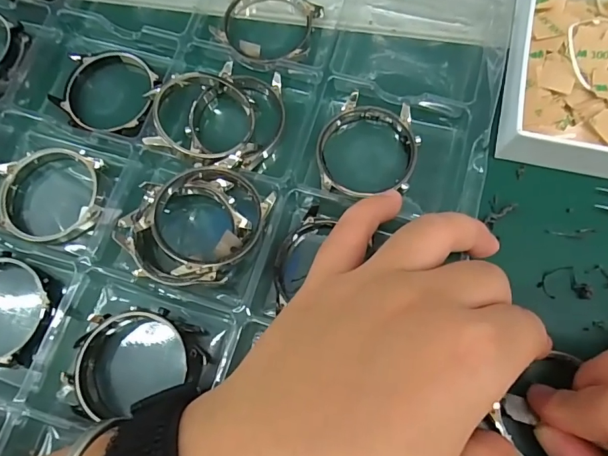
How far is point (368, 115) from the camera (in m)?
0.204
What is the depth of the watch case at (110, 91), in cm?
22.1
